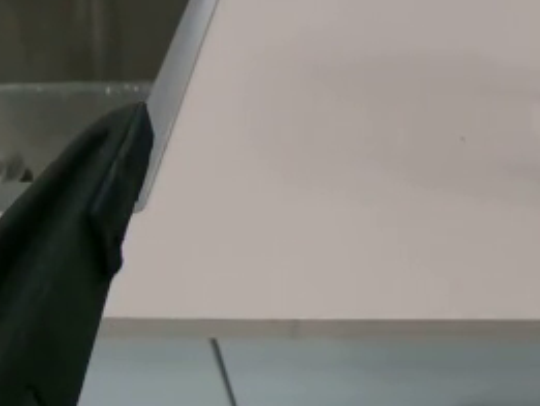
What is the distance between the camera and the point at 183,152? Tell me briefly.

The point at 183,152 sits about 16.5 in away.

which is deeper the point at 363,400 or the point at 315,291
Tell me briefly.

Probably the point at 363,400.

Could you estimate how far the point at 292,158 is from the camera? Tell me briefly.

I'd estimate 15.9 in.

How far is the point at 13,27 to the point at 183,152? Tell me briefly.

Estimated: 15.9 in.

How far back from the lens is the point at 13,27? Tell me briefly.

That's 28.8 in.

